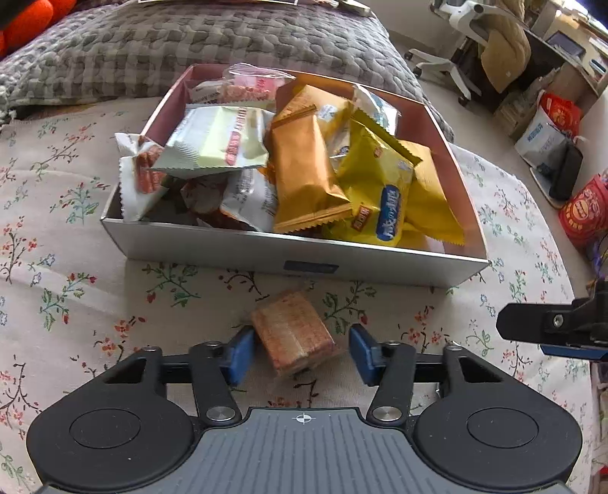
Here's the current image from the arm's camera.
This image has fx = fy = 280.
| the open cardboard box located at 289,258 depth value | 16.2 cm. |
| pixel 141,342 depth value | 14.6 cm. |
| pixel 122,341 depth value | 14.2 cm. |
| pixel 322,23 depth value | 26.7 cm. |
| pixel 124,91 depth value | 22.9 cm. |
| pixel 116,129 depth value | 20.9 cm. |
